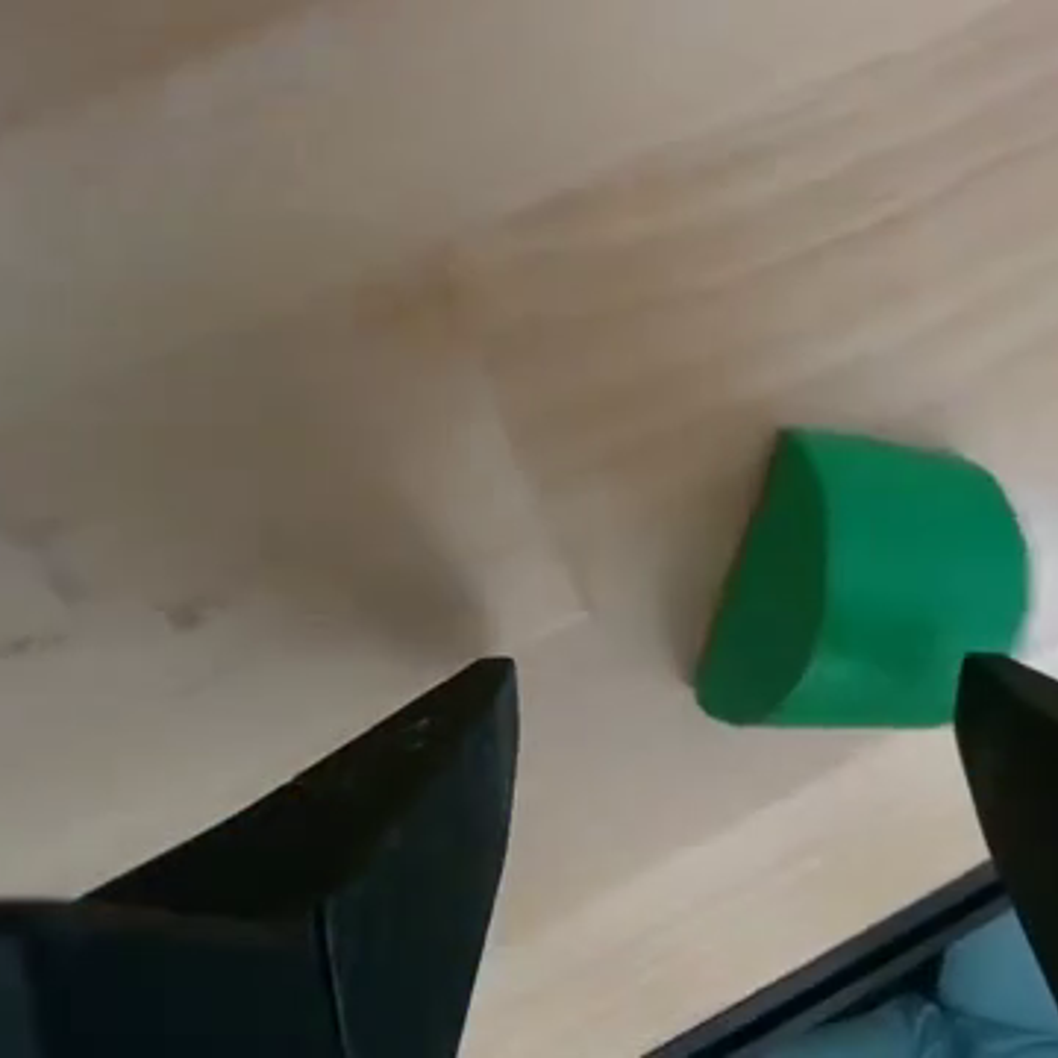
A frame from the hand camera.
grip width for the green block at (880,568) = 3.6 cm.
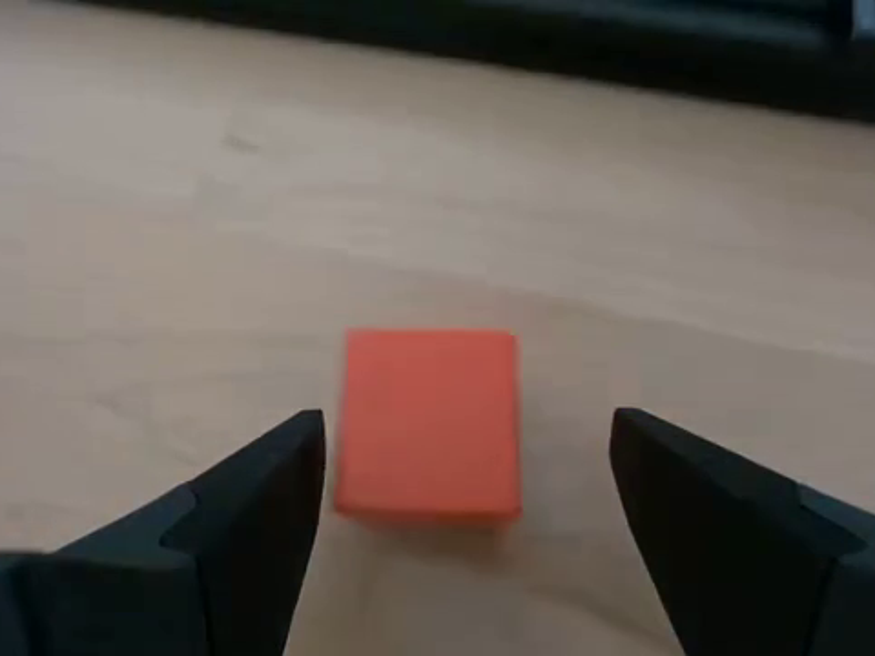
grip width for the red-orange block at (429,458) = 2.9 cm.
